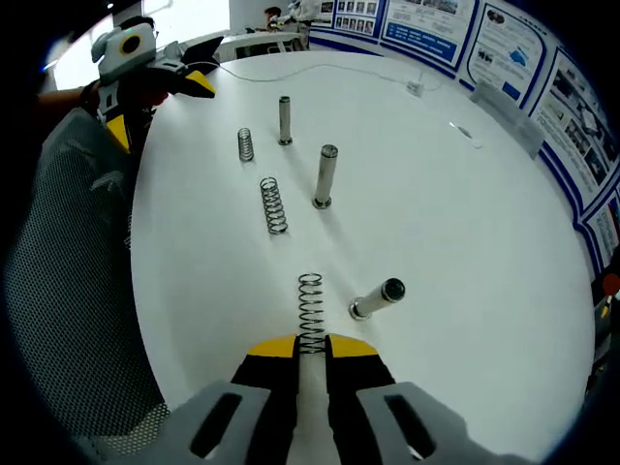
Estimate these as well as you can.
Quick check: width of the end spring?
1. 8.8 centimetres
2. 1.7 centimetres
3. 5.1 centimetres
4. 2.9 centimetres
2
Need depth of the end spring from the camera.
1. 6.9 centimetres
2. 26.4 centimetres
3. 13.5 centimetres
3
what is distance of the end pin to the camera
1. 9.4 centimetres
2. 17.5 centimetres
1
